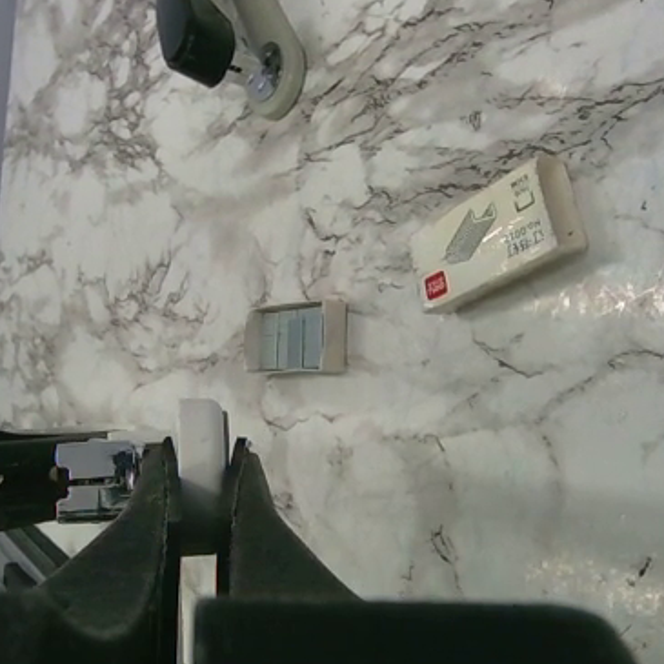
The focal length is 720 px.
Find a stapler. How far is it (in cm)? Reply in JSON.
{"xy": [222, 24], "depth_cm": 31.5}
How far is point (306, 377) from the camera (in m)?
0.322
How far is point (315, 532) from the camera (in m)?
0.312
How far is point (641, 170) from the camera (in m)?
0.203
